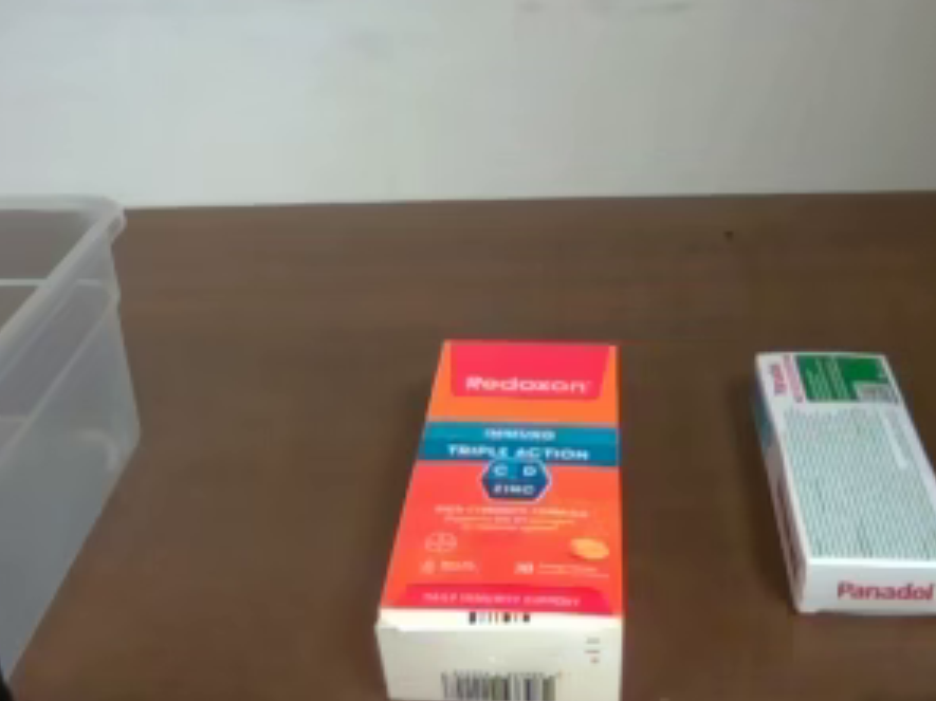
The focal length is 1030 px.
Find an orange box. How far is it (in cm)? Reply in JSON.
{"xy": [496, 629], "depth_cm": 28.2}
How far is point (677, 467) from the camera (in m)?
0.401
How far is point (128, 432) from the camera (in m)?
0.411
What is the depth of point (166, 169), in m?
0.641
